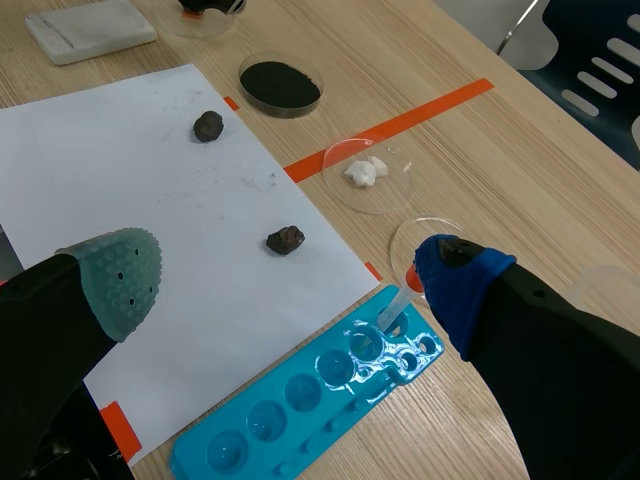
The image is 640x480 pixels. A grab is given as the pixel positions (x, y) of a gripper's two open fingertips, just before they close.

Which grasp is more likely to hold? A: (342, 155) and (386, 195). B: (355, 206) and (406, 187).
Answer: A

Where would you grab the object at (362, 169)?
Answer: [[345, 195], [383, 154]]

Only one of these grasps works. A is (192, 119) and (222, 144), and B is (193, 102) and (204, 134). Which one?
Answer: A

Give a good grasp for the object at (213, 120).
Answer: [[184, 151], [231, 110]]

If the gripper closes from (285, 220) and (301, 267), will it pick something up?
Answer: Yes

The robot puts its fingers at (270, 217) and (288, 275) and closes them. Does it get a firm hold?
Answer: Yes

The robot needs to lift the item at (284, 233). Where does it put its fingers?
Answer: [[280, 224], [290, 265]]

